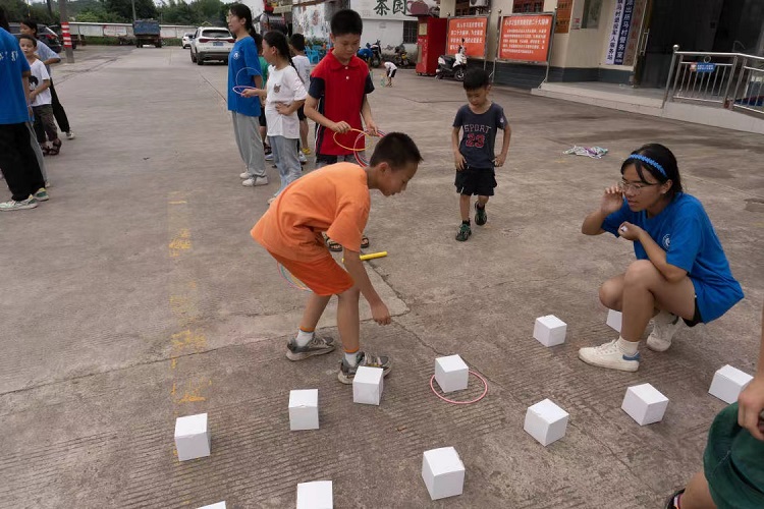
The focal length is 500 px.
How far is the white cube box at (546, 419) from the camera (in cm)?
224.2
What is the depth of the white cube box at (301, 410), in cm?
227.7
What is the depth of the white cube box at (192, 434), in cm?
212.7
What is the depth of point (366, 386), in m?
2.449
